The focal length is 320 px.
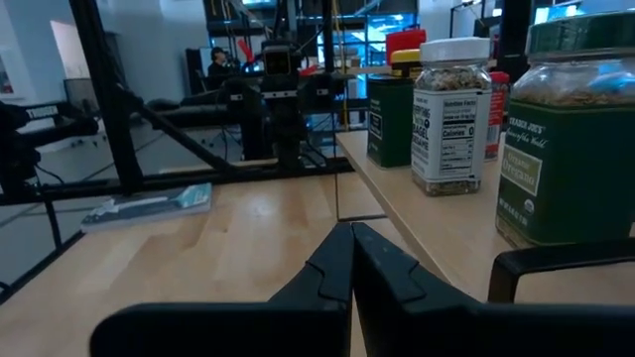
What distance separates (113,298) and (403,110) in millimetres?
393

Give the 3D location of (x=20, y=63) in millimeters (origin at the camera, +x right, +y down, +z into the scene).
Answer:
(-3645, -1424, 3861)

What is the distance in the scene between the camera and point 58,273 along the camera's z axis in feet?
1.438

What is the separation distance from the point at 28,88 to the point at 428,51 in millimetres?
5352

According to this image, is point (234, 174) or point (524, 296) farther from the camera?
point (234, 174)

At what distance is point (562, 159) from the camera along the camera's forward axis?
13.7 centimetres

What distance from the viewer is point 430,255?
6.68 inches

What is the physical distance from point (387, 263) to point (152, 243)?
1.695ft

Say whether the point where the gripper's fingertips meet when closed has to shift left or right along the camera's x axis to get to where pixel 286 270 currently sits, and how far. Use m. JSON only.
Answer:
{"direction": "left", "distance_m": 0.054}

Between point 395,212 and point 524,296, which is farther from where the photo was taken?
point 395,212

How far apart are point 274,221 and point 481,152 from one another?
1.266ft

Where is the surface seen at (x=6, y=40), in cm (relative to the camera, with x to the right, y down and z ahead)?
(-372.9, -167.5, 378.6)

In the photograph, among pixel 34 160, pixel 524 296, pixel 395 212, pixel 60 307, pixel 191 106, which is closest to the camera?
pixel 524 296

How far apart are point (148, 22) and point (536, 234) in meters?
5.004

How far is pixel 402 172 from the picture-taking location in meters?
0.301

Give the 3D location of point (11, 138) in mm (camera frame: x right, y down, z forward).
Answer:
(-665, -92, 683)

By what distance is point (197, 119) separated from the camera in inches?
38.22

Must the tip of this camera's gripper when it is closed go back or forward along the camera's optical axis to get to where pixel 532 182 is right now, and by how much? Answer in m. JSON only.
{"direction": "forward", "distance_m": 0.042}

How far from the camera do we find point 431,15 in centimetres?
422.4

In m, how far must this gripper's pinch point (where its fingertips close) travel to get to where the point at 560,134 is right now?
0.102

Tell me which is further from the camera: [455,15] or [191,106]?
[455,15]

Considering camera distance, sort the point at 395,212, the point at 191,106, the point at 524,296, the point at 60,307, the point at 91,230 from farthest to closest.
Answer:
the point at 191,106
the point at 91,230
the point at 60,307
the point at 395,212
the point at 524,296

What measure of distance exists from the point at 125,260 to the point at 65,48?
566.7cm

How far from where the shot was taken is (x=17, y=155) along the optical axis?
2.279 feet

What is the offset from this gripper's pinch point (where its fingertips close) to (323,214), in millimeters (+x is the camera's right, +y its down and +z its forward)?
(-4, 41, 455)

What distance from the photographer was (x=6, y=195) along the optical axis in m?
0.701

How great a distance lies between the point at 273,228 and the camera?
20.74 inches
